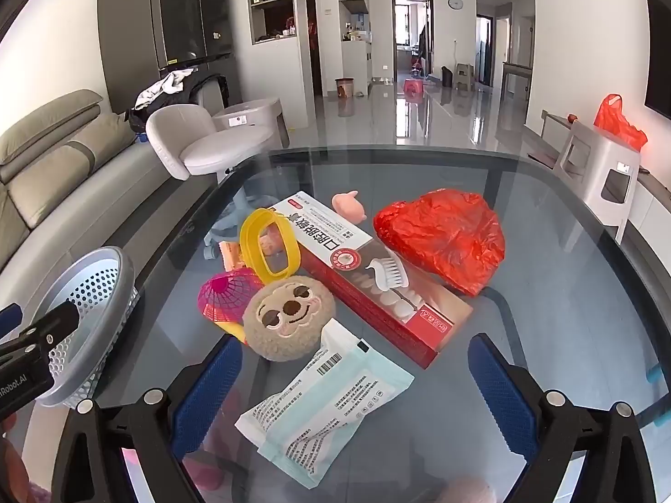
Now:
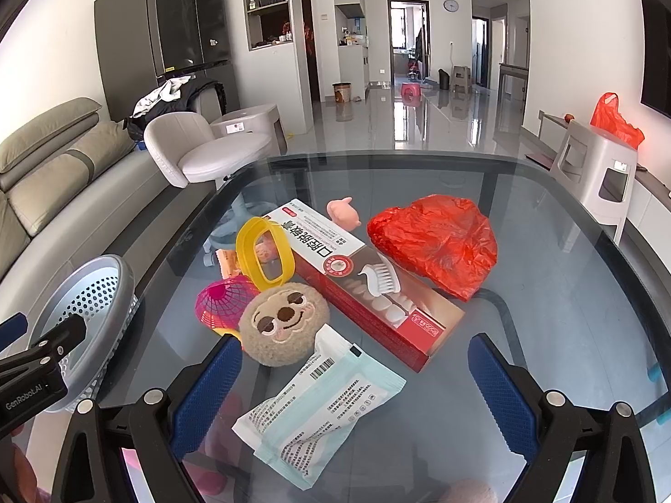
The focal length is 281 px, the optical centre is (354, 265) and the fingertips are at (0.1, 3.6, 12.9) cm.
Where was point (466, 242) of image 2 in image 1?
[475, 237]
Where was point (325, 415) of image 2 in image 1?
[332, 411]
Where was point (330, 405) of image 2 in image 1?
[337, 401]
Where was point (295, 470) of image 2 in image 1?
[301, 468]
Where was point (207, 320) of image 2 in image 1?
[210, 314]
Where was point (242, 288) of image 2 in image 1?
[246, 280]
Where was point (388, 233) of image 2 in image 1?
[395, 227]
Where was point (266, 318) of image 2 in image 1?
[271, 312]
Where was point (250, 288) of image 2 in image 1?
[254, 280]
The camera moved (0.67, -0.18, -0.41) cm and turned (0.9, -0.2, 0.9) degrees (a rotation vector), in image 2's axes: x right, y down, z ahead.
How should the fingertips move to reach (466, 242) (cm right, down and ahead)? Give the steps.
Same point in image 1: (475, 237)
Lens distortion: small
Corrected for the turn = (475, 237) rotated by (-0.9, 0.2, -0.9) degrees = (476, 240)
Shift in x = 476 − 466 = 10 px
Pixels from centre = 476 − 354 = 122 px
Depth = (focal length × move right − pixels from centre × move ahead) ÷ shift = (281 × 0.67 − 122 × (-0.41)) ÷ 10 = (188.27 − (-50.02)) ÷ 10 = 238.29 ÷ 10 = 23.8 cm
Right of the camera ≈ 10.1 cm
Down from the camera ≈ -2.1 cm
Offset = (right, down, depth) − fingertips = (10.1, -2.1, 23.8) − (0.1, 3.6, 12.9) = (10.0, -5.7, 10.9) cm
Is that point where the fingertips would close? no
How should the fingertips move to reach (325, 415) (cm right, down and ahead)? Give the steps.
Same point in image 1: (332, 411)
Lens distortion: too large to triangulate
Depth by eye ≈ 16.0 cm
Right of the camera ≈ -1.9 cm
Down from the camera ≈ 9.5 cm
Offset = (right, down, depth) − fingertips = (-1.9, 9.5, 16.0) − (0.1, 3.6, 12.9) = (-2.0, 5.9, 3.1) cm
Is that point where the fingertips would close? no
